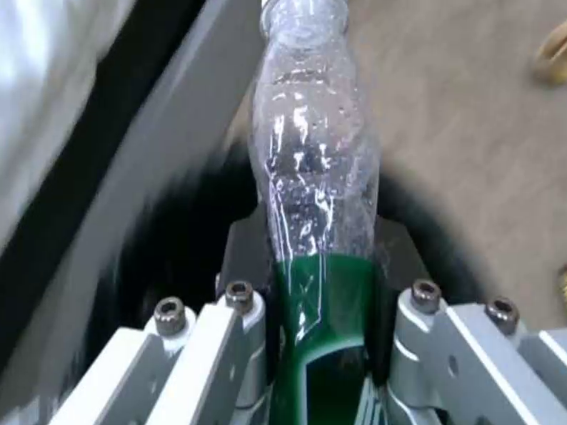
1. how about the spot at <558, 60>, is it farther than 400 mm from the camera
Yes
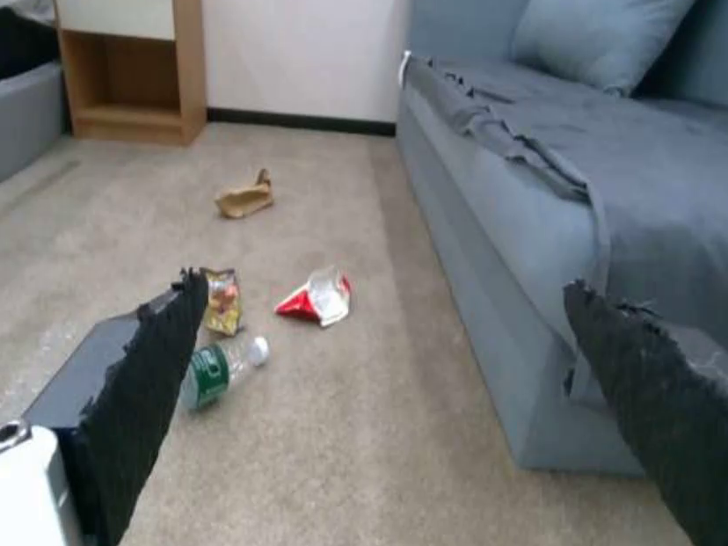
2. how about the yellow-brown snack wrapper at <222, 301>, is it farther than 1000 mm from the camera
No
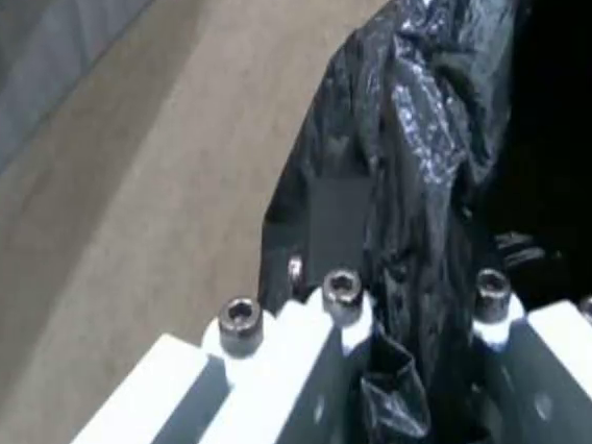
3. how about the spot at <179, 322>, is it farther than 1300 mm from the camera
No
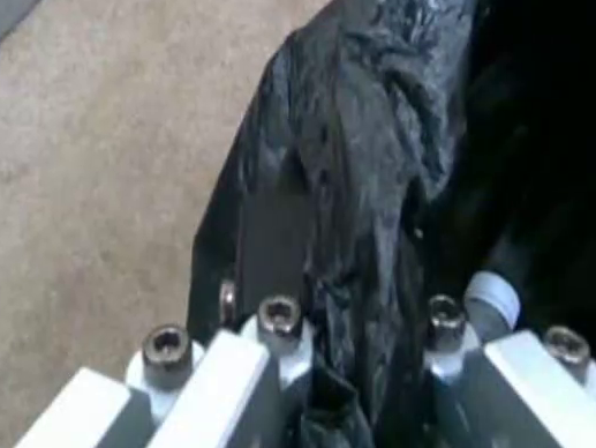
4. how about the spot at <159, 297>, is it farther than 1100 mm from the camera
No
